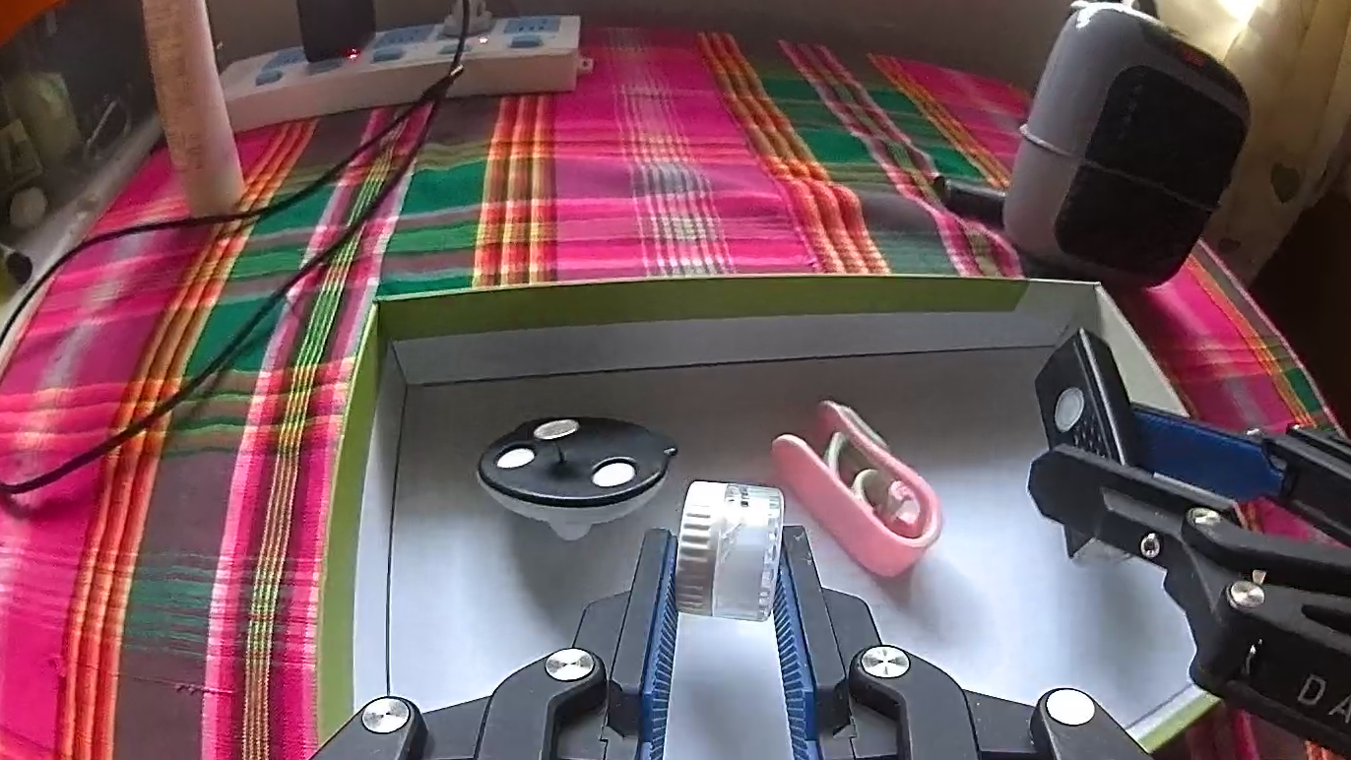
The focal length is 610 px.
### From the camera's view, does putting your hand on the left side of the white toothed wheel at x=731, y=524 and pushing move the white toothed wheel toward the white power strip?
No

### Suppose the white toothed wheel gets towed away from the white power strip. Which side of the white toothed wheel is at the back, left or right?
Left

